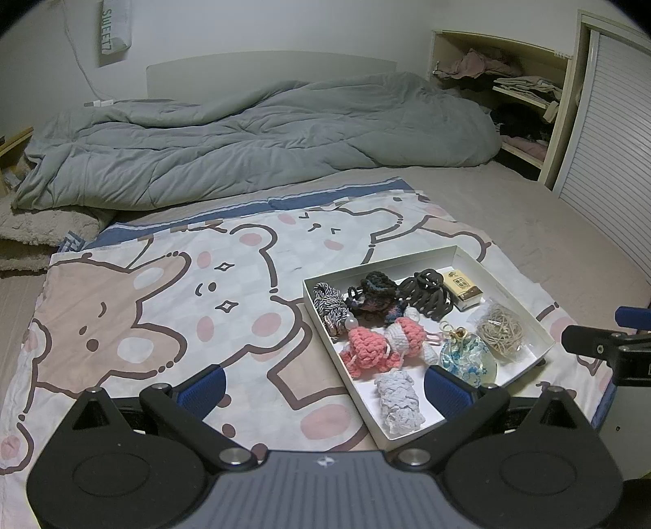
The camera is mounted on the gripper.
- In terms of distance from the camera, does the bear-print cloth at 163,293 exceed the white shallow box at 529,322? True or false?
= True
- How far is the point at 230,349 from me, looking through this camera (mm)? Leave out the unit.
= 407
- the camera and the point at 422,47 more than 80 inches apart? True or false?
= False
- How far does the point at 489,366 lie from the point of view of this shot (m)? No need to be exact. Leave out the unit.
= 0.37
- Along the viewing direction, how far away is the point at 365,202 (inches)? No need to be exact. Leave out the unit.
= 28
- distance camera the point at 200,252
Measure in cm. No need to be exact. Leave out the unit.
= 55
